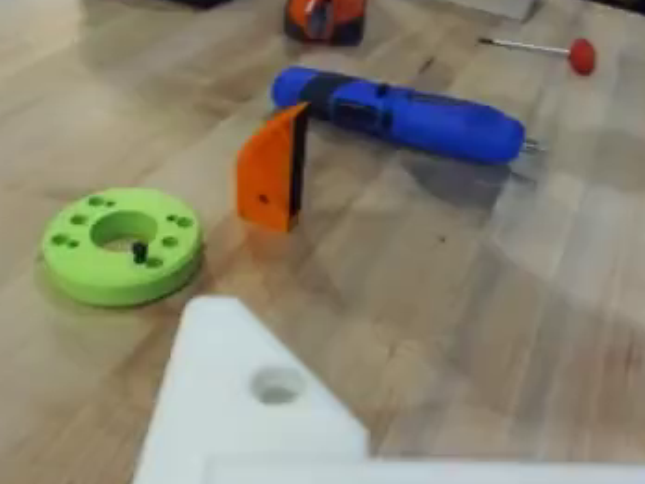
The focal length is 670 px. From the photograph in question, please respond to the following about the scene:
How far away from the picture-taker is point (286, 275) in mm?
413

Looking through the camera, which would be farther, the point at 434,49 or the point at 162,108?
the point at 434,49

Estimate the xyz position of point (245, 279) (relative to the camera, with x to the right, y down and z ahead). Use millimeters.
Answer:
(-46, 22, 409)

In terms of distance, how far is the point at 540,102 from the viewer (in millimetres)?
628

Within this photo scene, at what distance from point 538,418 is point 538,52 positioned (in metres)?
0.496

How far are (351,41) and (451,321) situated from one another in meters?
0.387

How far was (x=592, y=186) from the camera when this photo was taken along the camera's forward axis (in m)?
0.521

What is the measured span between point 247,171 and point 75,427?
17.9cm

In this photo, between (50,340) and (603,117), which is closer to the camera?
(50,340)

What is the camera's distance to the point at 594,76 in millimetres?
686

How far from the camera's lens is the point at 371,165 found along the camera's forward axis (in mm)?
517

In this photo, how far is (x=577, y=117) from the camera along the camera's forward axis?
0.611 metres

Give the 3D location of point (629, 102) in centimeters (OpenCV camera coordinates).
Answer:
(30.3, -13.7, 64.6)

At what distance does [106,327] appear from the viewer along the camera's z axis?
1.217ft

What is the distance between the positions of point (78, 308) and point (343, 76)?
11.06 inches

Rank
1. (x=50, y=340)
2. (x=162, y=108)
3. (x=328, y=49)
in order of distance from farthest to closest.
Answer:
(x=328, y=49) → (x=162, y=108) → (x=50, y=340)

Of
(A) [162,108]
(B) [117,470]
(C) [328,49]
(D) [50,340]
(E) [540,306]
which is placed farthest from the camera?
(C) [328,49]

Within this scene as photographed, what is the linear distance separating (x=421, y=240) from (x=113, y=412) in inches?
8.69

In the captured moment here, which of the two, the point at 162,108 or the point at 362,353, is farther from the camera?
the point at 162,108

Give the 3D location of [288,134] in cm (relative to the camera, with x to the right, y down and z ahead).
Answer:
(-2.0, -6.4, 40.4)

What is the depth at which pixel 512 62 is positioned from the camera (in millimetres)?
695

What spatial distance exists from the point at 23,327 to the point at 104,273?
49 mm

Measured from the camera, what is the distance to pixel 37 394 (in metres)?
0.336
